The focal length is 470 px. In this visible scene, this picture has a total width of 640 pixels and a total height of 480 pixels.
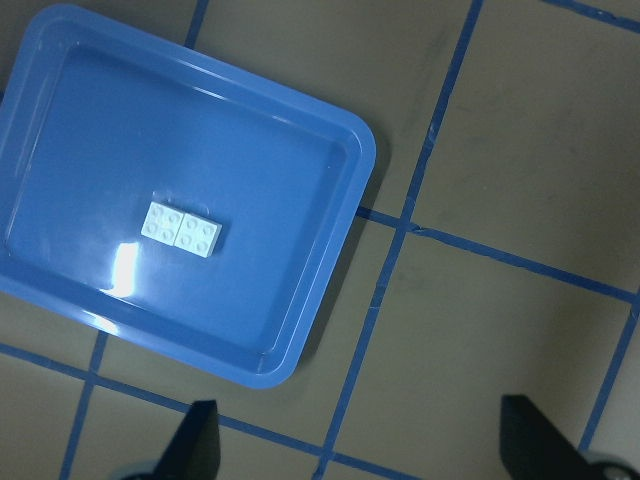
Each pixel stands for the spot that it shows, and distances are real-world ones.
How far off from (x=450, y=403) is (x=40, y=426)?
1.353ft

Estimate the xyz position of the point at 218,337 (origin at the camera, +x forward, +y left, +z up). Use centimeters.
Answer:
(45.5, 10.1, -9.5)

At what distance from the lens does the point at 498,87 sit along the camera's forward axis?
431 millimetres

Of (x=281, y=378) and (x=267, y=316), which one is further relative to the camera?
(x=267, y=316)

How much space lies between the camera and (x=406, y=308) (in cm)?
44.8

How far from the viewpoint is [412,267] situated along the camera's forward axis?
1.460ft

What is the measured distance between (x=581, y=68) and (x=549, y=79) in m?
0.031

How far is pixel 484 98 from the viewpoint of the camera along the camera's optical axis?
17.01 inches

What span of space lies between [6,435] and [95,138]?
1.038ft

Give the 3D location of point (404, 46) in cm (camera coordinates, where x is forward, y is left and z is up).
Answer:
(43.1, -7.6, 18.0)

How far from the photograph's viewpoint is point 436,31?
1.409 ft

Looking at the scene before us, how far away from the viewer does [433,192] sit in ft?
1.441

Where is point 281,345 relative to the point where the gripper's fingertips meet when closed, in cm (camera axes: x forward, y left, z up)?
(28.0, 5.0, -4.2)

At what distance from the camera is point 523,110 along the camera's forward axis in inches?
17.00

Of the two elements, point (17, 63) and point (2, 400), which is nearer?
point (17, 63)

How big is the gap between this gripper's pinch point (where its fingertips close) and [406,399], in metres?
0.318

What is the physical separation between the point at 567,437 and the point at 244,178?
1.321 feet

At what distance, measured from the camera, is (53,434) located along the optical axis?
46.9 cm

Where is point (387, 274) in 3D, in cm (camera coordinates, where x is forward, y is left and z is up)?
(44.6, -6.3, -3.3)

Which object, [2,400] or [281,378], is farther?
[2,400]

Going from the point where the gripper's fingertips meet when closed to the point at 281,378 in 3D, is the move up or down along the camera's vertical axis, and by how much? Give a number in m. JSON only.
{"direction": "down", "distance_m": 0.069}

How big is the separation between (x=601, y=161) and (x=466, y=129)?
129mm

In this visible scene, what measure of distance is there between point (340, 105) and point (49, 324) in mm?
358

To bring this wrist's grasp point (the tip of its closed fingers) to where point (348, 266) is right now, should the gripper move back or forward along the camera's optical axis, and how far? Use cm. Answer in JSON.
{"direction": "forward", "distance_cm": 28.7}

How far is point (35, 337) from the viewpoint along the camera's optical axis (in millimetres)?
463
